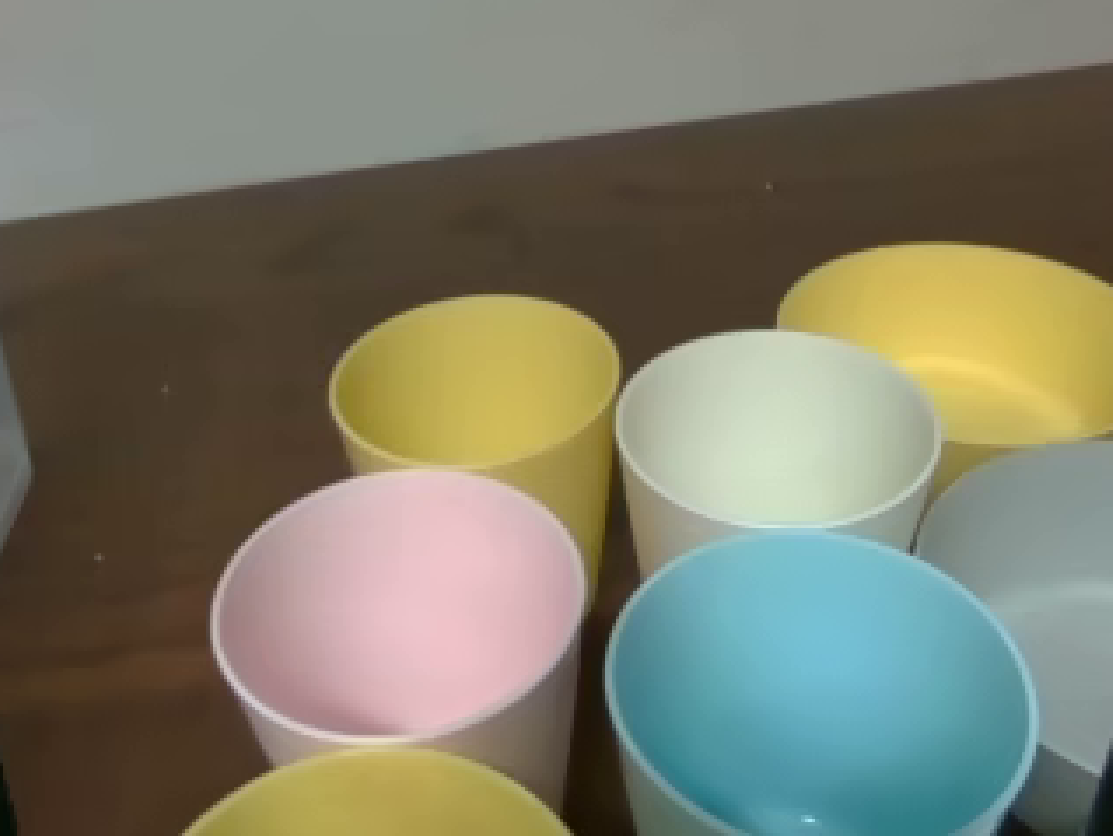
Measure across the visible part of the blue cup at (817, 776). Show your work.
True size ≈ 7.1 cm
Edge pixels: (633, 817), (1033, 730)
Size in pixels = √((1033 - 633)² + (817 - 730)²) = 409 px
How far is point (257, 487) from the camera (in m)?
0.397
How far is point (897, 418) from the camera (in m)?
0.283
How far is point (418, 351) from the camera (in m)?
0.322
